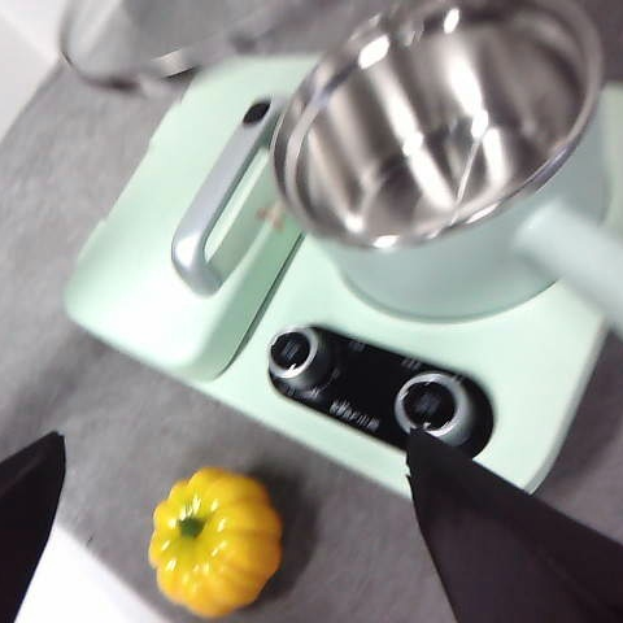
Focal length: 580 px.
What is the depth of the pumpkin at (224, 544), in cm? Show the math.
True size ≈ 8.1 cm
Endpoints: (152, 533), (281, 554)
Size in pixels = √((281 - 152)² + (554 - 533)²) = 131 px
Depth = focal length · true size / size in pixels = 580 · 8.1 / 131 = 35.9 cm
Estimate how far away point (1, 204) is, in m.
0.766
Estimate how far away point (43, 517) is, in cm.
11.1
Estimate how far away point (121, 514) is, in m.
0.441
